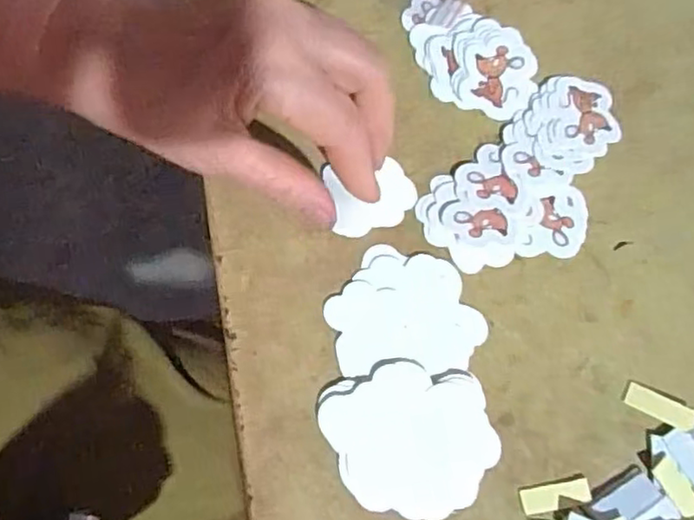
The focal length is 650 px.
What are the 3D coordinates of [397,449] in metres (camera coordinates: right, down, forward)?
(0.021, 0.078, 0.268)

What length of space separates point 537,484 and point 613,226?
0.401ft

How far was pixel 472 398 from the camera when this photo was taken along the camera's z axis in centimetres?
27.6

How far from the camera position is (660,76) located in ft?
1.091

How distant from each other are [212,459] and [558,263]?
223 millimetres

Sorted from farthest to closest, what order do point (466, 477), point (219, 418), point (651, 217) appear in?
point (219, 418) > point (651, 217) > point (466, 477)

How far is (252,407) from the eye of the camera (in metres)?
0.271

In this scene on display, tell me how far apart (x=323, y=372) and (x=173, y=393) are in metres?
0.142

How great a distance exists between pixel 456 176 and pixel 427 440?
0.120m

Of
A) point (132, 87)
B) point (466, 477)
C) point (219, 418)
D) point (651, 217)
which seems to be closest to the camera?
point (132, 87)

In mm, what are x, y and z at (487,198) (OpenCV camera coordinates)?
(64, -28, 299)

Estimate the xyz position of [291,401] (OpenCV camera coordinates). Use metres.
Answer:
(-0.023, 0.059, 0.272)

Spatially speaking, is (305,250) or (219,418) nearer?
(305,250)

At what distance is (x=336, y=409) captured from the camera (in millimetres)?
269

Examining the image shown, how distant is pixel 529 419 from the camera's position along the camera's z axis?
0.280 m

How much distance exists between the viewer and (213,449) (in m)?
0.376

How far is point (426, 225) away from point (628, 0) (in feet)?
0.560

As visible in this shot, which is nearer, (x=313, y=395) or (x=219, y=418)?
(x=313, y=395)

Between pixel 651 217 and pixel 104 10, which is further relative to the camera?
pixel 651 217

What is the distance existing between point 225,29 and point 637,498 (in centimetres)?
24.2

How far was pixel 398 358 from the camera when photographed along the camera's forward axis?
0.278m

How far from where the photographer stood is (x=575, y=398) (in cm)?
28.4

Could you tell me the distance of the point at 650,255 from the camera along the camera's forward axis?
0.305 metres
